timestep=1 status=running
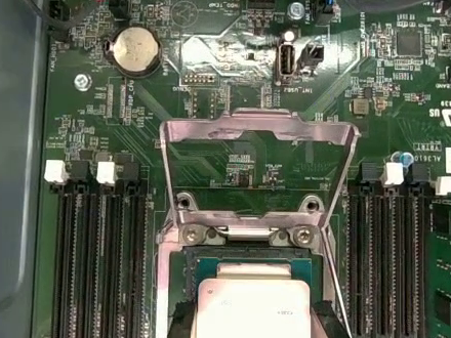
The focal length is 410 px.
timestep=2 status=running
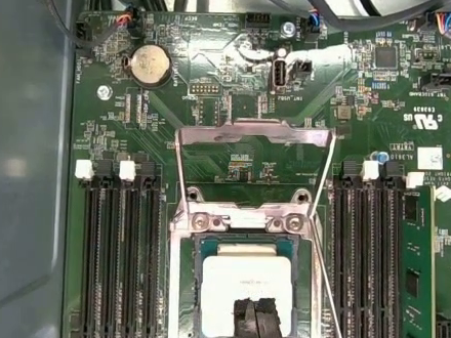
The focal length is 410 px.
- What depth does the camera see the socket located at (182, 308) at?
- 20.4 cm
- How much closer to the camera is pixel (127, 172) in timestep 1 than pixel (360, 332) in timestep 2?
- 4.0 cm
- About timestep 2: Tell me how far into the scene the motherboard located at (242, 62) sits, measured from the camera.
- 20.9 cm
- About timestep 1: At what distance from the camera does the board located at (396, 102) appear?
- 18.0 cm
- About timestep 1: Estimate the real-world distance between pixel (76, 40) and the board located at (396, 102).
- 14.6 cm
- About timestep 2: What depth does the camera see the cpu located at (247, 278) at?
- 19.8 cm
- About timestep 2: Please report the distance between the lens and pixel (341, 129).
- 20.8 cm
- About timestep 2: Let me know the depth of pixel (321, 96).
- 20.9 cm
